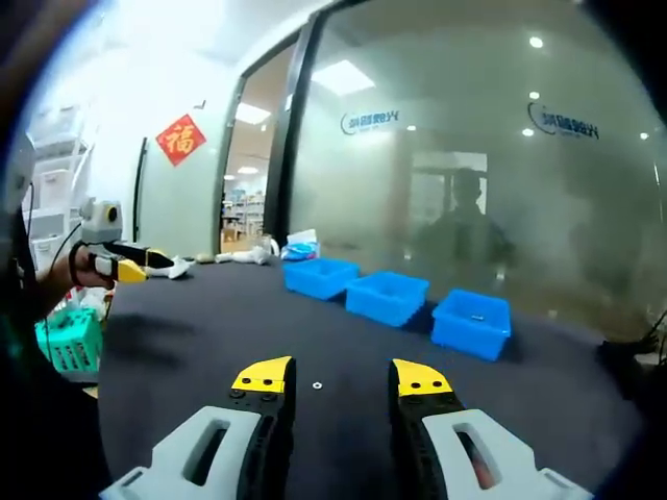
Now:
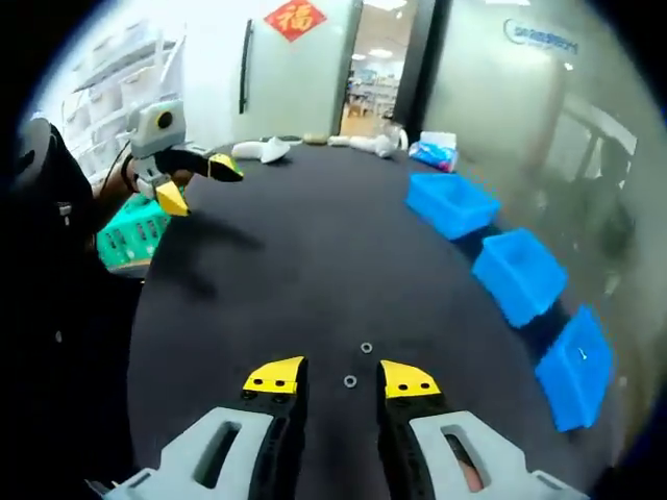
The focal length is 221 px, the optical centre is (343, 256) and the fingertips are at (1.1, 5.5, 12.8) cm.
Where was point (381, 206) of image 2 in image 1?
[268, 293]
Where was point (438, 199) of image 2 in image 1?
[309, 275]
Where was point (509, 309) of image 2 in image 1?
[386, 318]
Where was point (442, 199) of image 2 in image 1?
[312, 274]
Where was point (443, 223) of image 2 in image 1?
[317, 290]
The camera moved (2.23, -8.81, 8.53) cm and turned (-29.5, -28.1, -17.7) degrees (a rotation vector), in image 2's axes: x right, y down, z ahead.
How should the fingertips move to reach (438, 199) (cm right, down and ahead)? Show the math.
In image 1: (309, 275)
Lens distortion: too large to triangulate
Depth by eye: about 30.0 cm
Right of the camera: about 14.1 cm
Down from the camera: about -8.5 cm
Offset = (right, down, depth) - fingertips = (14.1, -8.5, 30.0) - (1.1, 5.5, 12.8) = (13.0, -14.0, 17.2) cm
Is that point where the fingertips would close? no
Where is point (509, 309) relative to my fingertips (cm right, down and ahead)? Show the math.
In image 1: (386, 318)
Lens distortion: too large to triangulate
Depth by eye: about 21.0 cm
Right of the camera: about 20.4 cm
Down from the camera: about 6.6 cm
Offset = (right, down, depth) - fingertips = (20.4, 6.6, 21.0) - (1.1, 5.5, 12.8) = (19.3, 1.1, 8.2) cm
Is that point where the fingertips would close? no
